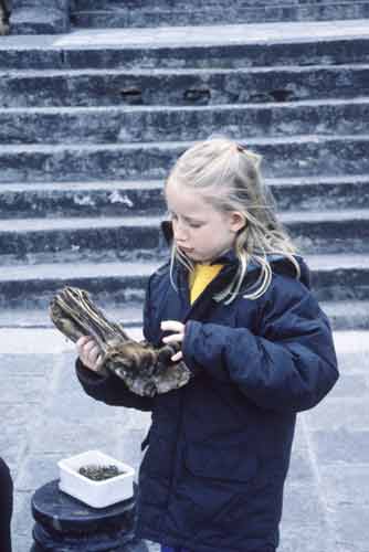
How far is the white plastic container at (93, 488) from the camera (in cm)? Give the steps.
Endpoints: (59, 461), (132, 497)
Physical size ≈ 24.8 cm
Apparent size = √((132 − 59)² + (497 − 461)²) = 81 px
Focal length ≈ 860 px
Distance = focal length × physical size ÷ apparent size = 860 × 24.8 ÷ 81 = 263.3 cm
